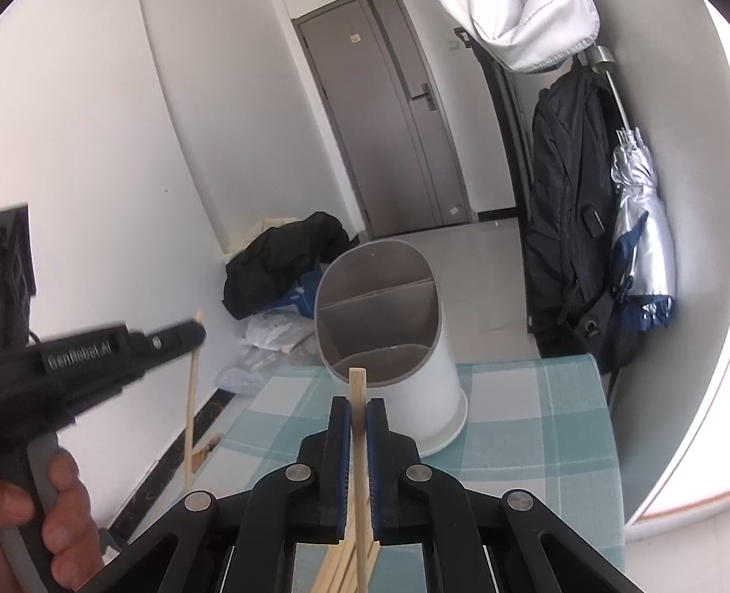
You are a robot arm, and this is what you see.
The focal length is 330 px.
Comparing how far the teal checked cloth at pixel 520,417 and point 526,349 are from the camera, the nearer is the teal checked cloth at pixel 520,417.
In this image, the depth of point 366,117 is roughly 2.19 meters.
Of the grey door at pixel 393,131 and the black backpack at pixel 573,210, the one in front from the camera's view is the black backpack.
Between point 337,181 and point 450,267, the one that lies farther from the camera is point 337,181.
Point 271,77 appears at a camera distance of 1.74 meters.
